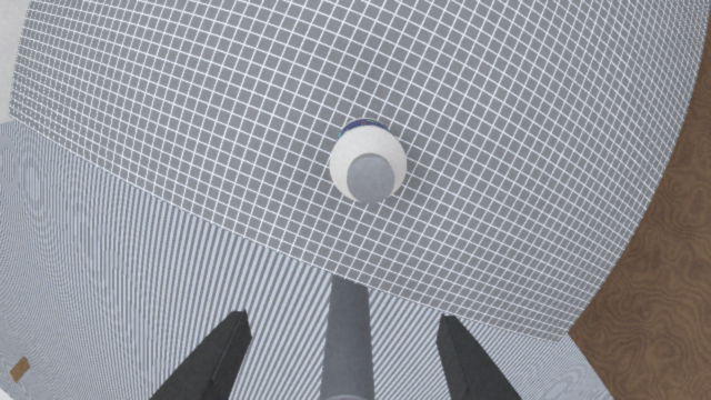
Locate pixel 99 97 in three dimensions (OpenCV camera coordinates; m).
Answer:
(-0.310, -0.124, 0.296)

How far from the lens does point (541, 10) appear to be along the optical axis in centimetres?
26.9

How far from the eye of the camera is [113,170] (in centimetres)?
32.6

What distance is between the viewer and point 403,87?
0.302 metres

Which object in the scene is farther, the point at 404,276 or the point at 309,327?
the point at 309,327

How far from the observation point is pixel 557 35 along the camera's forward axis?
0.277 m

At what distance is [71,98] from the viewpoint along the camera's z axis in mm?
293

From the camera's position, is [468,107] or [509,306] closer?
[468,107]

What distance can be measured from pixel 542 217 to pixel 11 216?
215.0 centimetres

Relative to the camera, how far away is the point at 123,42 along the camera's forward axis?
276 millimetres

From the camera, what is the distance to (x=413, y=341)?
3.931ft

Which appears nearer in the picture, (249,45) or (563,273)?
(249,45)

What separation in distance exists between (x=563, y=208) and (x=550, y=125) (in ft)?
0.349

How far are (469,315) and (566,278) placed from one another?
0.149 metres

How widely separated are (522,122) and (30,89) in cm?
65.4

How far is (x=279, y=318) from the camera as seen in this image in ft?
3.796

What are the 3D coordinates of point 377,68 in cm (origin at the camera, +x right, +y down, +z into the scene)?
(2.1, -12.7, 29.6)
